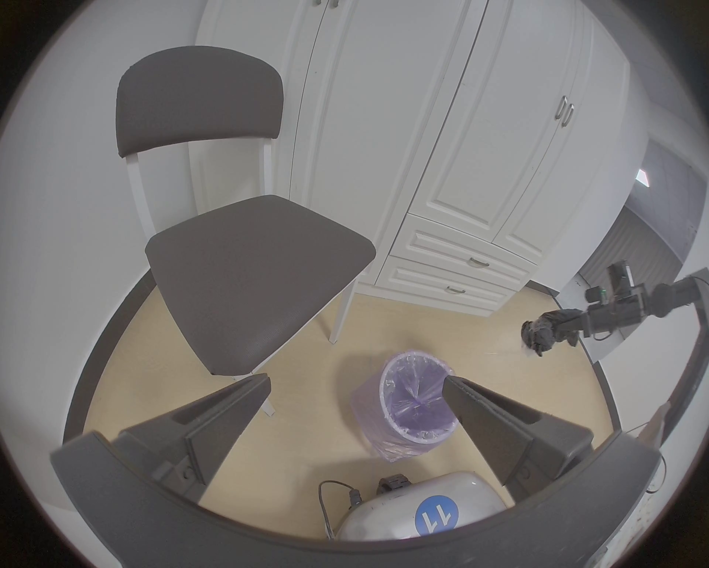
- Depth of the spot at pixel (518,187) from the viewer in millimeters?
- ~508 mm
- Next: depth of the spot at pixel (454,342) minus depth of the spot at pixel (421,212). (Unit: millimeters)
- ~233 mm
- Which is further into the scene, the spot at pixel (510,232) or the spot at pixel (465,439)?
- the spot at pixel (510,232)
